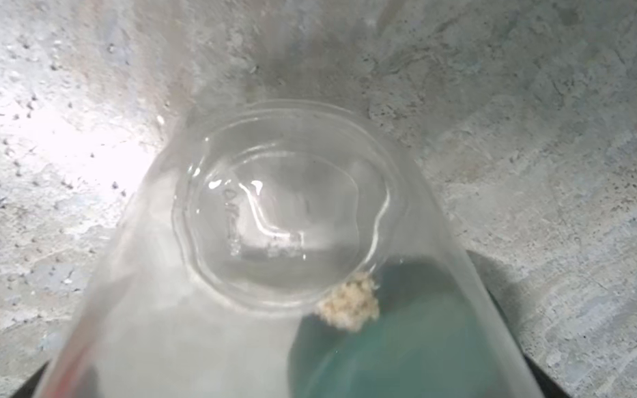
Range to pixel (400,175)?
[A] 44.8 cm [B] 31.2 cm [C] 15.1 cm [D] 21.7 cm
C
how far away is pixel (628,246) from the camera in this shot
[A] 3.9 cm [B] 8.3 cm [C] 39.0 cm [D] 18.0 cm
D
distance pixel (19,397) and pixel (148,99)
[A] 7.5 cm [B] 4.0 cm
A
Which object, pixel (148,99) or pixel (529,373), has more distance to the camera?
[A] pixel (148,99) [B] pixel (529,373)
A
Is the distance from the camera to pixel (19,397) smaller than the distance from the camera to pixel (110,102)?
[A] No [B] Yes
B
how far away is pixel (472,0) from the camera in this shot
[A] 13.0 cm [B] 7.1 cm
A
Pixel (529,373) to pixel (400,175), how far?
[A] 3.6 cm [B] 6.8 cm [C] 12.5 cm
B
distance pixel (472,0) and pixel (628,246)
[A] 10.7 cm [B] 21.6 cm
A
